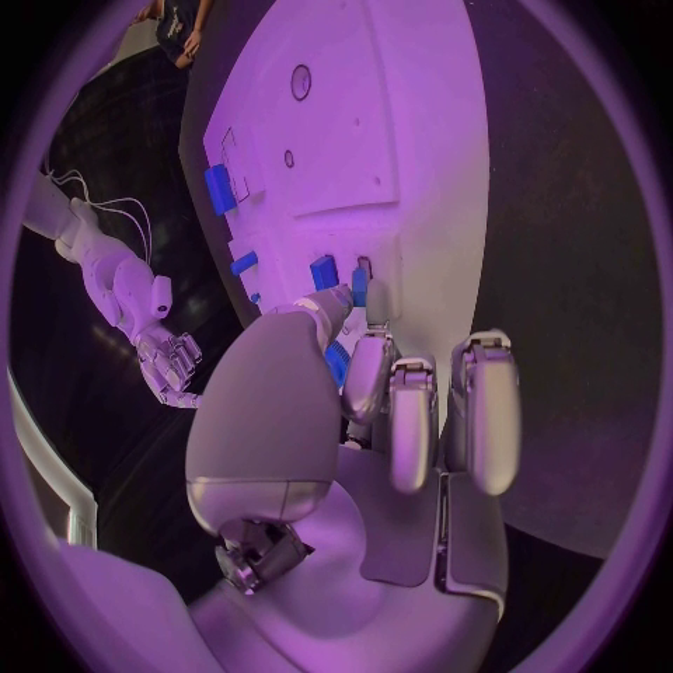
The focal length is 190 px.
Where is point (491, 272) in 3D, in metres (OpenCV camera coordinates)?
(0.086, -0.029, 0.087)

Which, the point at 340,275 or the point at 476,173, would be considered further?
the point at 340,275

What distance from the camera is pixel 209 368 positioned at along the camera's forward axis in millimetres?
1001

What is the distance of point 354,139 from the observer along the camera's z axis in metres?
0.09

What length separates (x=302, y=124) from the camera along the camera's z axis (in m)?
0.11

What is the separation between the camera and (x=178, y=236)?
754mm

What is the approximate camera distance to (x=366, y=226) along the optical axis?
127 mm

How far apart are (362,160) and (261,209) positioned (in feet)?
0.52

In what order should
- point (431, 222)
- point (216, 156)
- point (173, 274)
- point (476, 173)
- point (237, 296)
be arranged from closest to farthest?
point (476, 173) → point (431, 222) → point (216, 156) → point (237, 296) → point (173, 274)

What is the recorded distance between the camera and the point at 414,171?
88mm

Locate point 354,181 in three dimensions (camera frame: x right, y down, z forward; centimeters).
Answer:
(0.9, -8.0, 10.8)

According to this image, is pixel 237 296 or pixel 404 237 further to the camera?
pixel 237 296

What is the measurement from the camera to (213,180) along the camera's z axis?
19.7cm

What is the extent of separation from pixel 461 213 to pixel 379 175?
1.98 inches

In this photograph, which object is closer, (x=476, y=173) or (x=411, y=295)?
(x=476, y=173)

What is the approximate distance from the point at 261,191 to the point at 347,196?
4.63 inches

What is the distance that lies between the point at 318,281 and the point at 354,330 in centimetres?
6.3

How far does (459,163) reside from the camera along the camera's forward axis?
7.0 cm

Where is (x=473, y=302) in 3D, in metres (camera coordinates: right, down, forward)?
(0.083, -0.017, 0.103)

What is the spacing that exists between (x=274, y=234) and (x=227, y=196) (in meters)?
0.10

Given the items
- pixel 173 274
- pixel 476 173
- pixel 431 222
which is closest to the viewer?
pixel 476 173

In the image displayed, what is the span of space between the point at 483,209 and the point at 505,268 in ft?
0.10

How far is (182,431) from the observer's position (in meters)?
0.67
